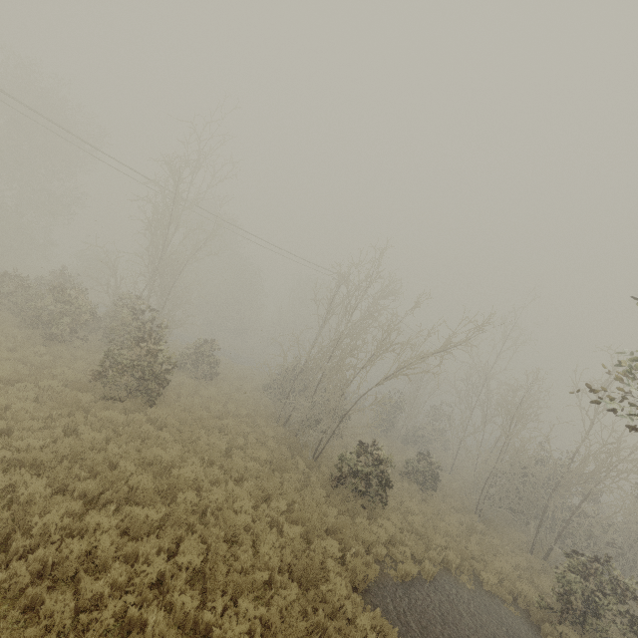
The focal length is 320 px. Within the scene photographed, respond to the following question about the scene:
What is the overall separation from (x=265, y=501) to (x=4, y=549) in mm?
6528

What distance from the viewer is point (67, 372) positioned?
12484mm

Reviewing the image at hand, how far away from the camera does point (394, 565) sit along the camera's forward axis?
1014 centimetres

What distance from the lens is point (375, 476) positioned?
516 inches

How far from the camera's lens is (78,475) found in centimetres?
787

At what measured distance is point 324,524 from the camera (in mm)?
10398

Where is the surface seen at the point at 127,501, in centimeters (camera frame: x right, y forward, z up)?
(-474, 789, -452)

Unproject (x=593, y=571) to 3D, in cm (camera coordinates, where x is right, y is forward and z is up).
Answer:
(891, 1034, -819)

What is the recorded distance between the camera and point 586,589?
10.3 meters

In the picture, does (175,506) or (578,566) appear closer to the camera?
(175,506)

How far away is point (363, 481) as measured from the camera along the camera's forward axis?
41.6ft

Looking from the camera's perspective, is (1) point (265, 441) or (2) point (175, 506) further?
(1) point (265, 441)

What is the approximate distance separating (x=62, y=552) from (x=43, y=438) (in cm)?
424

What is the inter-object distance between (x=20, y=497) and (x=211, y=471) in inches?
199

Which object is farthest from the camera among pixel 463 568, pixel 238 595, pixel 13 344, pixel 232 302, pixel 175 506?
pixel 232 302

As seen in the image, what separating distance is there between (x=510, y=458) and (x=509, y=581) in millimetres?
6632

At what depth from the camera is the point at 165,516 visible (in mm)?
7633

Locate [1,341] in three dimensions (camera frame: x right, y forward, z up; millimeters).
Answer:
(-13196, 13258, -932)

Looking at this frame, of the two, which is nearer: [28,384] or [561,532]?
[28,384]

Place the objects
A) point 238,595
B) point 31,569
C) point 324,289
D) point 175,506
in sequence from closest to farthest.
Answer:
point 31,569
point 238,595
point 175,506
point 324,289

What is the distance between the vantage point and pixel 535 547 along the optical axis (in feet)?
49.4
